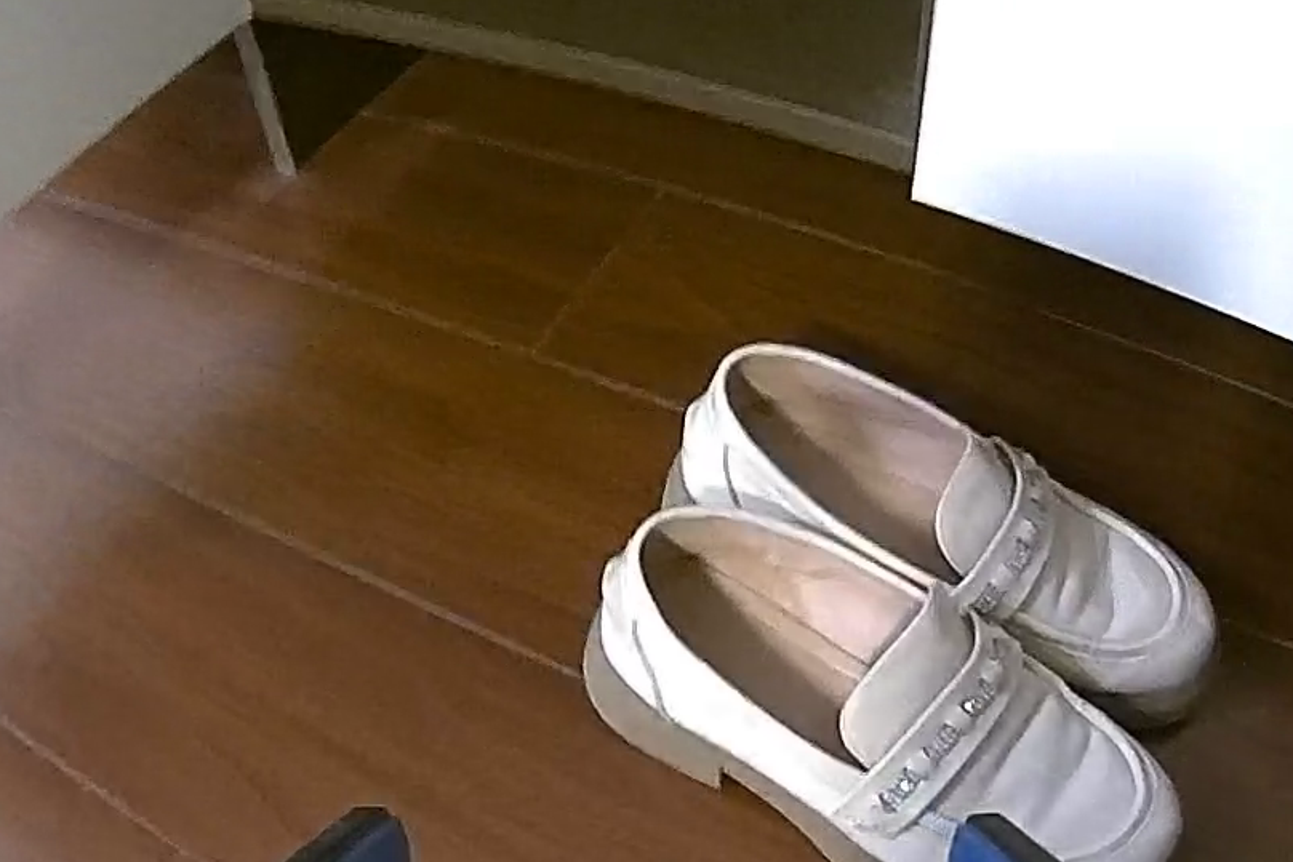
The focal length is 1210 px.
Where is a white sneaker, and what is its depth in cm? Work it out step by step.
Pixel: (764, 656)
Edge pixels: (809, 837), (957, 603)
Apparent size = √((957 − 809)² + (837 − 603)²) = 277 px
True size ≈ 9.9 cm
Distance from the camera = focal length × true size / apparent size = 1210 × 9.9 / 277 = 43.2 cm
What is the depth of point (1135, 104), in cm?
38.8
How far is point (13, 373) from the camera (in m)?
0.589
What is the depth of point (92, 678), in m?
0.484
